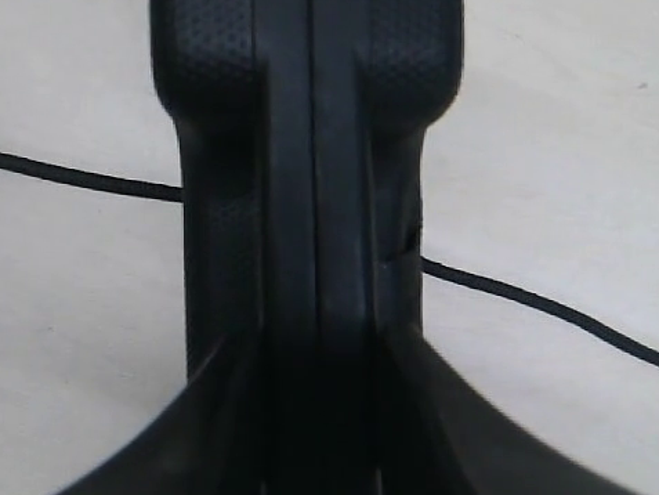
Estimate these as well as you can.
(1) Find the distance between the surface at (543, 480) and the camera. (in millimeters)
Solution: 70 millimeters
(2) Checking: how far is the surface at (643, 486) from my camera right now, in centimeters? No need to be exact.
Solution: 34 centimeters
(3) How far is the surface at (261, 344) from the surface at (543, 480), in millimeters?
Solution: 53 millimeters
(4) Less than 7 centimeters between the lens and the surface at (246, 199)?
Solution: no
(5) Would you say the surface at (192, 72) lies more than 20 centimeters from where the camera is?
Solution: no
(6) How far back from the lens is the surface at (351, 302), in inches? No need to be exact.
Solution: 4 inches
